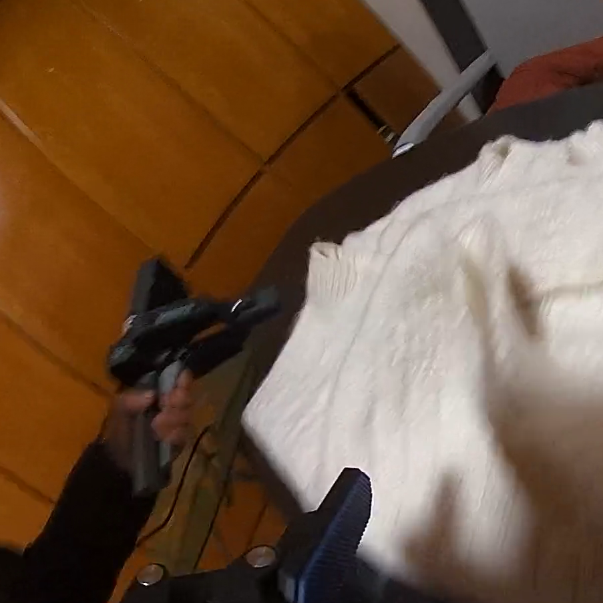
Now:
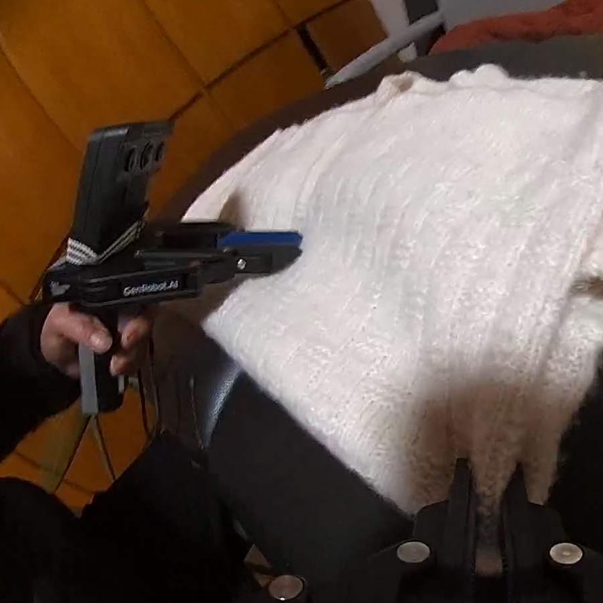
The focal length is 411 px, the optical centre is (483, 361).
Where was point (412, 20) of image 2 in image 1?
[462, 66]
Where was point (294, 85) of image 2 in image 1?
[356, 149]
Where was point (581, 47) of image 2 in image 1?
out of view
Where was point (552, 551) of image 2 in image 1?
on the gripper
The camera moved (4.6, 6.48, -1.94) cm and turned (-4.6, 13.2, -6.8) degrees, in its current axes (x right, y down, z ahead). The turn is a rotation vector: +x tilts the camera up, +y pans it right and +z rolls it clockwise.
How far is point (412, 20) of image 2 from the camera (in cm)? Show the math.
Match in image 1: (462, 66)
Lens distortion: too large to triangulate
Estimated depth: about 95.4 cm
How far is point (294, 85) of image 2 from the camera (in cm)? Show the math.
Match in image 1: (356, 149)
Lens distortion: too large to triangulate
Estimated depth: about 102.5 cm
